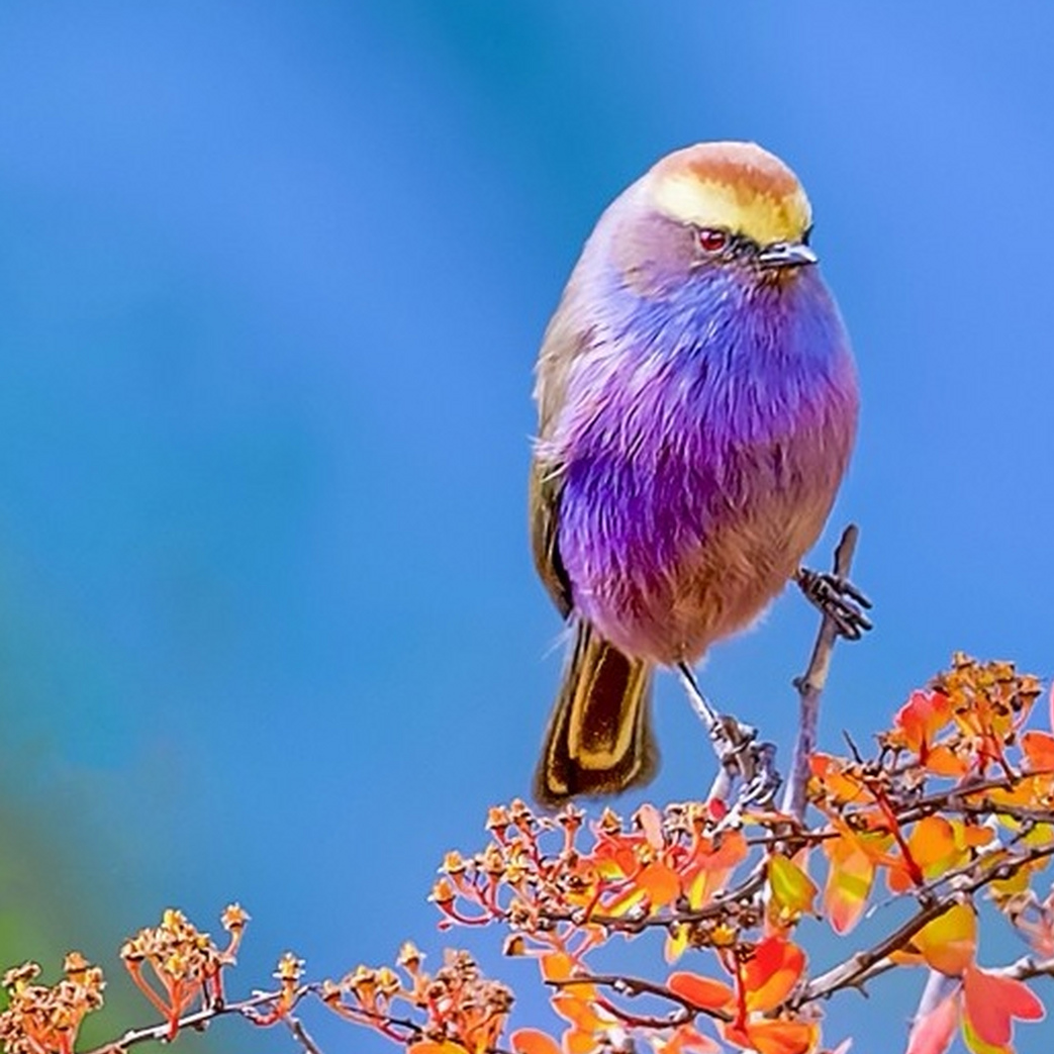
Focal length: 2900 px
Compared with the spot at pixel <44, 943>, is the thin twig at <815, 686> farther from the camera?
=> No
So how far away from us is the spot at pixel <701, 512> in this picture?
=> Around 432 millimetres
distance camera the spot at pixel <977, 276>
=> Around 484 millimetres
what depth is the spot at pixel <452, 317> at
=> Around 488 millimetres
